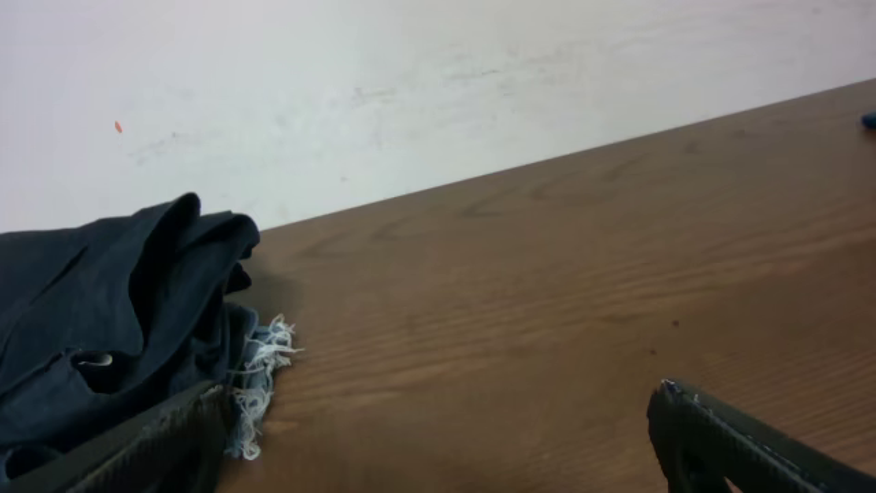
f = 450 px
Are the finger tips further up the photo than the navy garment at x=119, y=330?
Nope.

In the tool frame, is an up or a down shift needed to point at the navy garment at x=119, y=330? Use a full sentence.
In the tool frame, the vertical direction toward the navy garment at x=119, y=330 is down.

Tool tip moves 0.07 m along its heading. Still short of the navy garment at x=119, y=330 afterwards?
yep

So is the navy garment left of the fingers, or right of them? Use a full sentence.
Relative to the end effector, the navy garment falls on the left.

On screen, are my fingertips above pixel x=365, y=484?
Yep.

